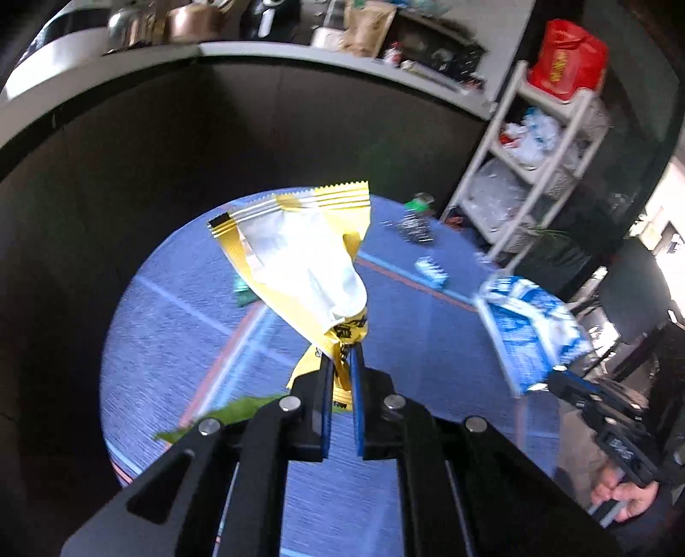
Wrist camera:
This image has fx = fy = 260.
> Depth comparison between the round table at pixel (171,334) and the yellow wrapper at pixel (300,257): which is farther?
The round table.
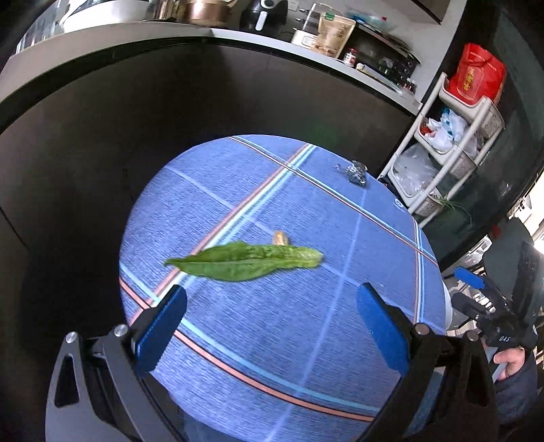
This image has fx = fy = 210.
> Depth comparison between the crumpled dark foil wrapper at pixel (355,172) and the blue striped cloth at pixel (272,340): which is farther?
The crumpled dark foil wrapper.
